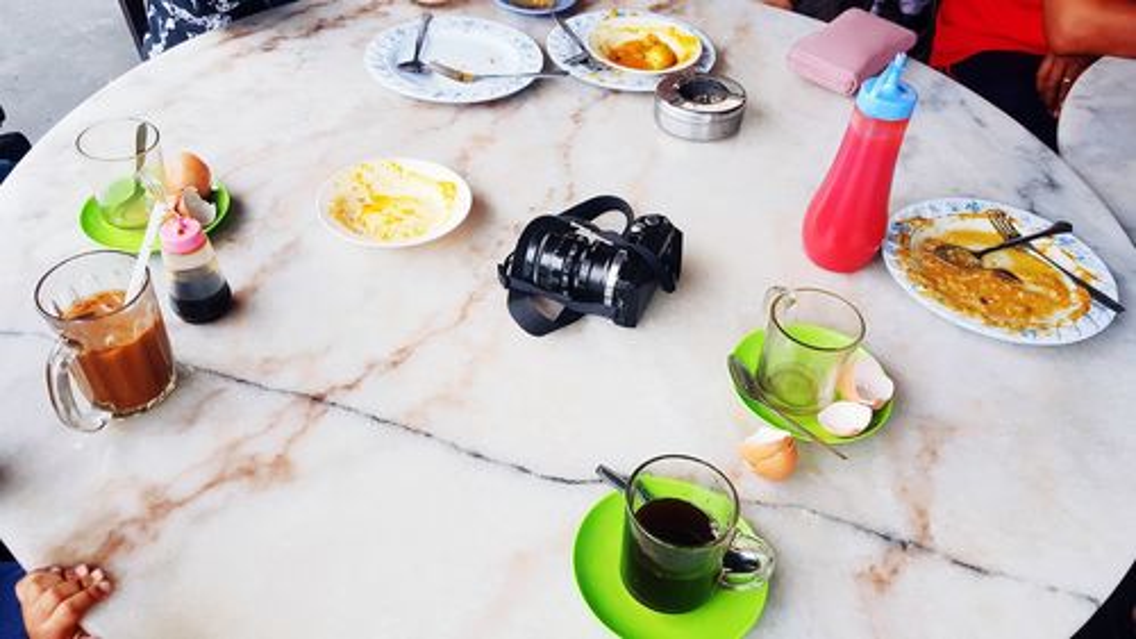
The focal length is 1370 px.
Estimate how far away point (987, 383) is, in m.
1.168
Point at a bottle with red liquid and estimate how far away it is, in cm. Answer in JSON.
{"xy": [862, 176], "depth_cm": 119.7}
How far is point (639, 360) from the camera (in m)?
1.169
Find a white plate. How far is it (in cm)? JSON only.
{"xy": [1048, 246], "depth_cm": 128.2}
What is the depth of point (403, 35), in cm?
154.6
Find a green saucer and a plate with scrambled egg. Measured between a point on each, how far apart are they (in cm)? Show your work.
Green saucer: at (628, 608), depth ~ 99.2 cm
Plate with scrambled egg: at (1000, 274), depth ~ 125.6 cm
Gap across the image ~ 43.3 cm
Depth gap = 125.6 - 99.2 = 26.4 cm
Straight-line distance = sqrt(gap across the image**2 + depth gap**2) = sqrt(43.3**2 + 26.4**2) = 50.7 cm
